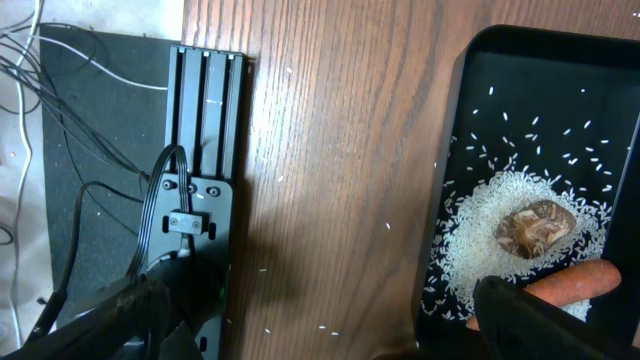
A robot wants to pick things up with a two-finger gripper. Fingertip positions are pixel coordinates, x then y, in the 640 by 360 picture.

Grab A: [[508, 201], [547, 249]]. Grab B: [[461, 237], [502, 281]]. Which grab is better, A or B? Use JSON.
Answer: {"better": "A", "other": "misses"}

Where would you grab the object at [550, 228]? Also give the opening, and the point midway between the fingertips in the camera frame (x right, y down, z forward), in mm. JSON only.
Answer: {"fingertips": [[487, 253], [566, 191]], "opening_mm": 87, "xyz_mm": [183, 38, 290]}

